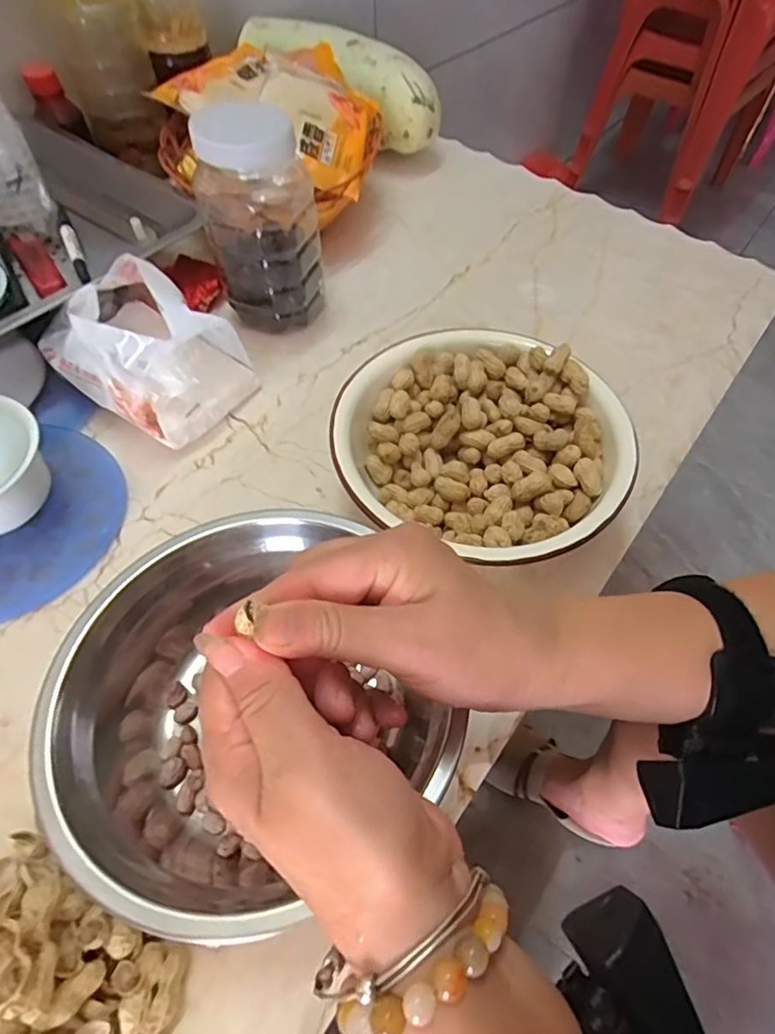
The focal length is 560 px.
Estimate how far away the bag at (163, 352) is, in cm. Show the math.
Edges: (74, 292), (233, 411)
True size ≈ 14.8 cm
Size in the image = √((233 − 74)² + (411 − 292)²) = 199 px
Depth = focal length × true size / size in the image = 560 × 14.8 / 199 = 41.6 cm
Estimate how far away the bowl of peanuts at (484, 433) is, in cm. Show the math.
Edges: (330, 446), (639, 446)
True size ≈ 21.5 cm
Size in the image = 639 − 330 = 309 px
Depth = focal length × true size / size in the image = 560 × 21.5 / 309 = 39.0 cm
